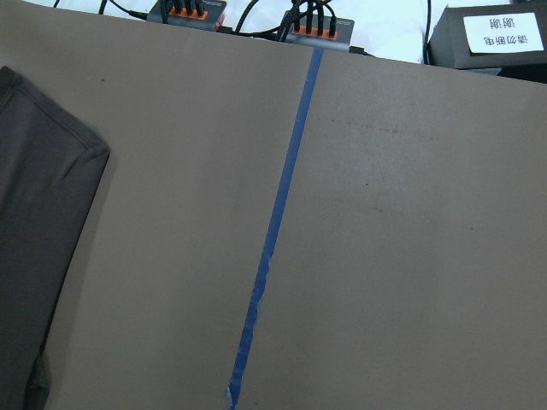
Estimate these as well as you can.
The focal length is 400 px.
### what is distance of the surface at [250, 369] to the camera
13.3 inches or so.

### depth from camera for the surface at [230, 231]
Its depth is about 14.6 inches.

### Does the camera see the surface at [286, 313] at a greater distance than the surface at [92, 53]?
No.

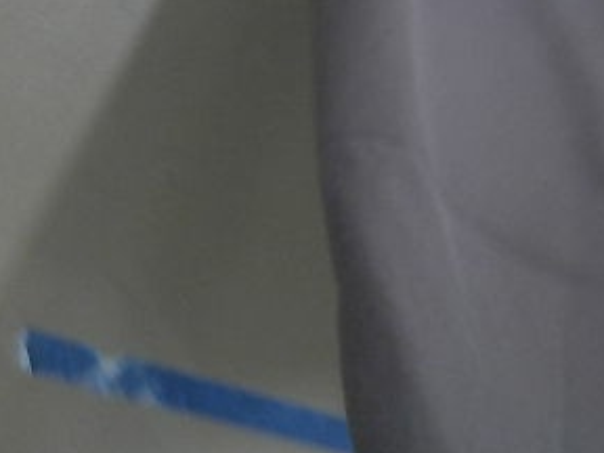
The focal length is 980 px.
### what is distance of the surface at [475, 193] to the camera
9.4 inches or so.

### depth from camera for the surface at [256, 338]
Its depth is about 9.4 inches.

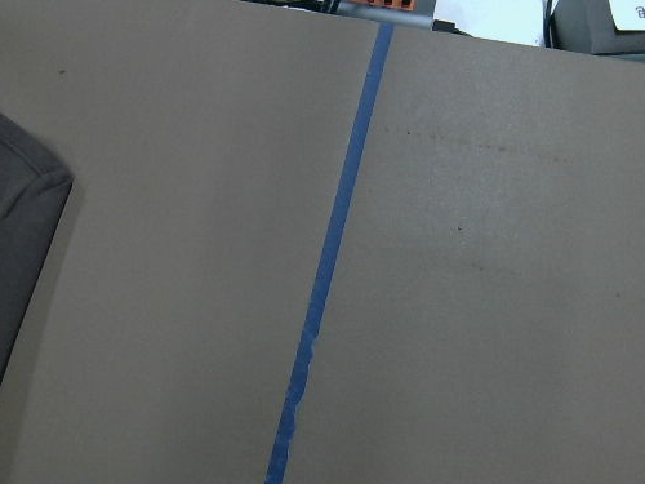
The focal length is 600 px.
### what is distance of the surface at [345, 367] to the camera
14.0 inches or so.

### depth from camera for the surface at [271, 289]
Its depth is about 14.6 inches.

